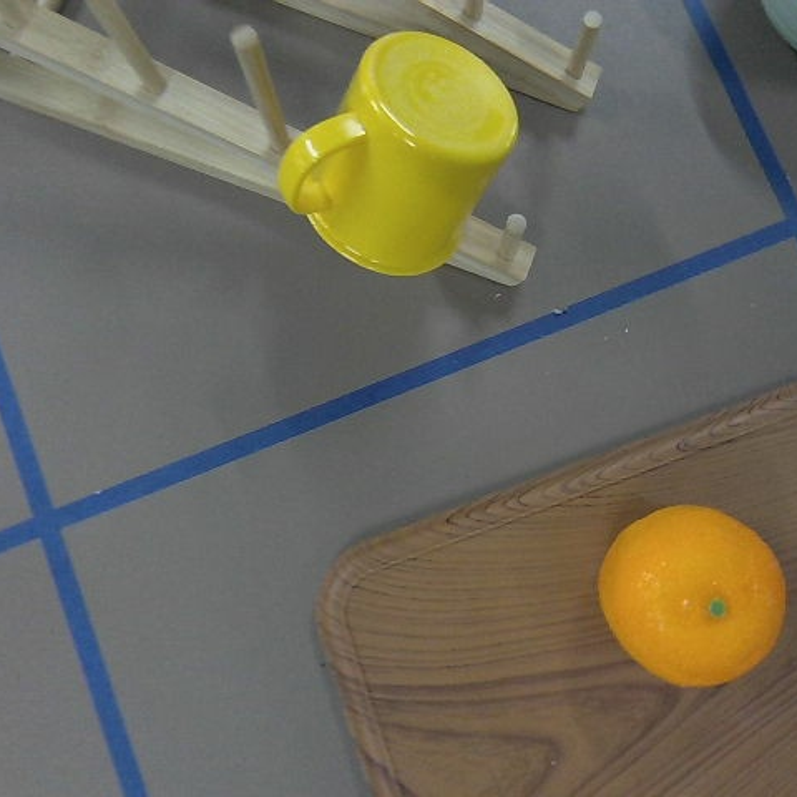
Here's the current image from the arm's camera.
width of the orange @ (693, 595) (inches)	3
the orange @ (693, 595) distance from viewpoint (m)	0.31
